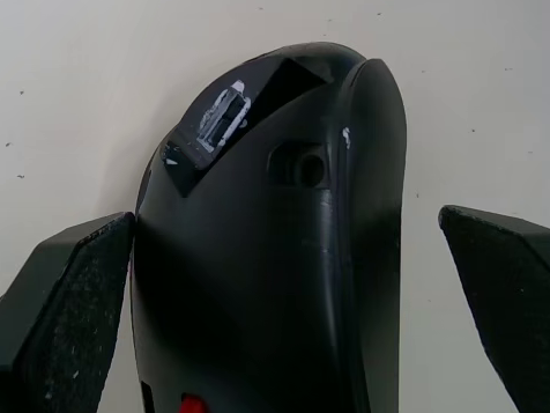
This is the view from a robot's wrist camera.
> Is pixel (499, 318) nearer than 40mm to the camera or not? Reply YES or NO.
NO
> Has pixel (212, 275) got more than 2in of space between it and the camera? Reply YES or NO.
YES
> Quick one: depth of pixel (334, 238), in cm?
7.6
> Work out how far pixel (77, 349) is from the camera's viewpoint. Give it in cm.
6.8
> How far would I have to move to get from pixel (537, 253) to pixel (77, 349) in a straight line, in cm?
7.2
